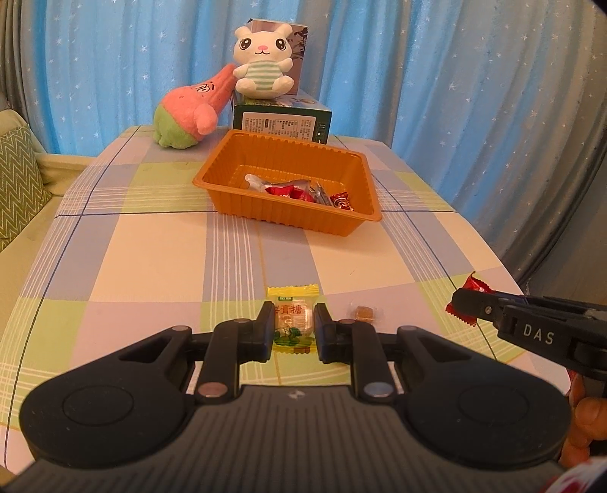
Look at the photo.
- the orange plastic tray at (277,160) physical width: 10.7 inches
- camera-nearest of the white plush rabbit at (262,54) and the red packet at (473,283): the red packet
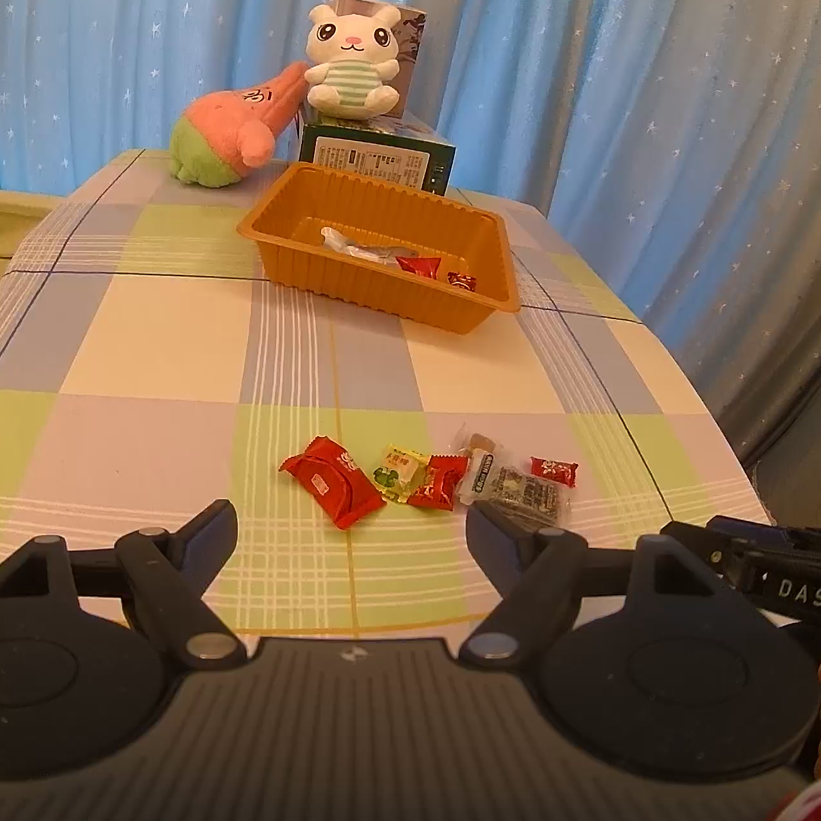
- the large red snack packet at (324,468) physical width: 1.4 inches
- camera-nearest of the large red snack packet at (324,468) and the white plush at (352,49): the large red snack packet
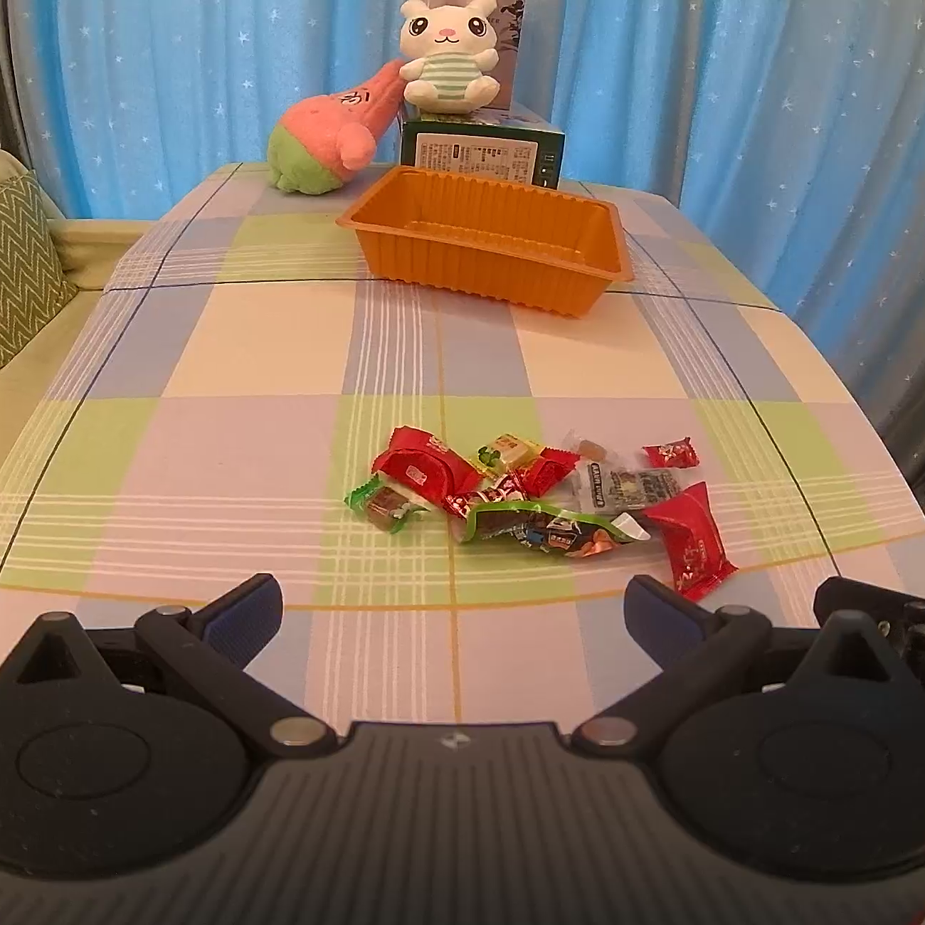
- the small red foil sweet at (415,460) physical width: 1.4 inches
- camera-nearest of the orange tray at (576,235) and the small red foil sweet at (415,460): the small red foil sweet
